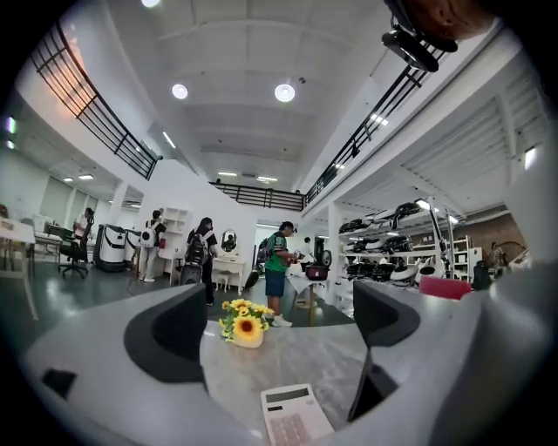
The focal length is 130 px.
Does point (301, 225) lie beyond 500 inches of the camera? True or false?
False.
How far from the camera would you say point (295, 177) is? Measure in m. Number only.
6.612
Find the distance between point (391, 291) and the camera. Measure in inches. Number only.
2.7
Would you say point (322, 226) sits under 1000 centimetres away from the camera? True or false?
True.
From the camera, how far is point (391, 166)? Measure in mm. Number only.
1558
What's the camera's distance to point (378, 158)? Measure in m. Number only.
1.654
